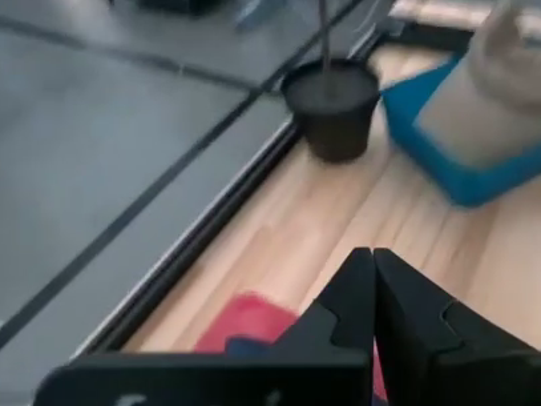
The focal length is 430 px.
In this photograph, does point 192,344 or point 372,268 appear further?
point 192,344

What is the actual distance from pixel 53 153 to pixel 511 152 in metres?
2.248

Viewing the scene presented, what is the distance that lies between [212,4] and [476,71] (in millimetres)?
3088

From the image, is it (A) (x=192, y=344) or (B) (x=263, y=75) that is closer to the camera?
(A) (x=192, y=344)

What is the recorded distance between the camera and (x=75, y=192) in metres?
2.020

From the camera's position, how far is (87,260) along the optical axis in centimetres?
173.4

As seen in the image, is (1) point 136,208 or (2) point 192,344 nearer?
(2) point 192,344

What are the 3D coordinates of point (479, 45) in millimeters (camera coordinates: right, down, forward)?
(239, -180, 460)

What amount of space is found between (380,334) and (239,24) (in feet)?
9.898

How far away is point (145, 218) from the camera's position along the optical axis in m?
1.818

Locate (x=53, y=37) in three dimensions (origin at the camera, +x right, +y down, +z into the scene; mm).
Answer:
(-1505, -1163, 3242)

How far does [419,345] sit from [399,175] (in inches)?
18.73

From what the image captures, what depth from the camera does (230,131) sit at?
210.4 centimetres

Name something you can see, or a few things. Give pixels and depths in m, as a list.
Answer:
- tan brimmed hat (531, 79): 0.418 m

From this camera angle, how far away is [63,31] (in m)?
3.291

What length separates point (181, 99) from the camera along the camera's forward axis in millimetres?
2385

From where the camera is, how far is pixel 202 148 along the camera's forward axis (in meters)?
2.055

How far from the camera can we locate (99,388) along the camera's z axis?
3.9 centimetres
